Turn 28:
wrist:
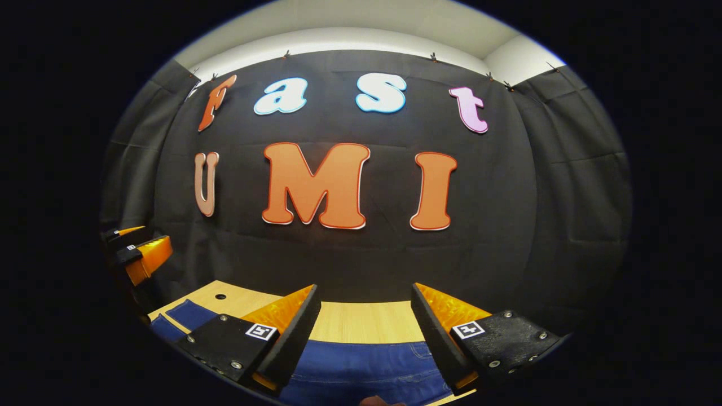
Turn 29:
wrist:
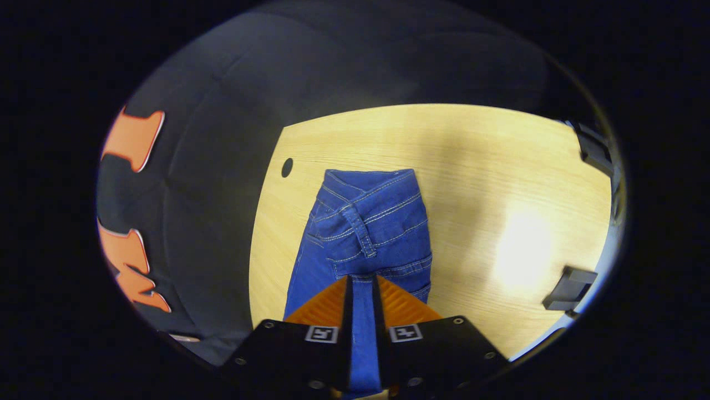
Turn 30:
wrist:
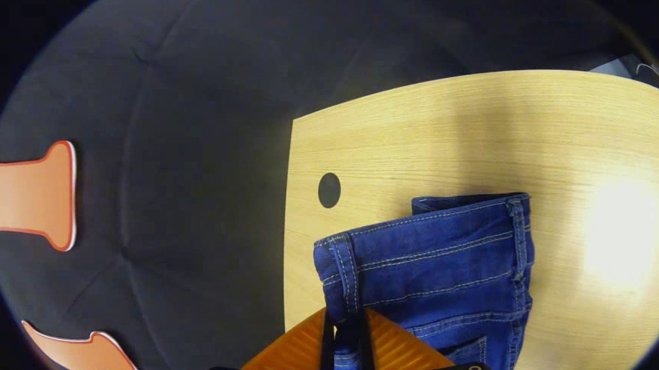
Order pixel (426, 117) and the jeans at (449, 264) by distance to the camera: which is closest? Pretty sure it's the jeans at (449, 264).
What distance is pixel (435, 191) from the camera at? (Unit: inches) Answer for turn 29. Roughly 7.9 inches from the viewpoint.
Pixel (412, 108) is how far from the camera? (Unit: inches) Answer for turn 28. I'd estimate 23.9 inches.
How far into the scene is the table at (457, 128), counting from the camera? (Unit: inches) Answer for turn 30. Approximately 9.2 inches.
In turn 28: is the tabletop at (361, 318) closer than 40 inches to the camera Yes
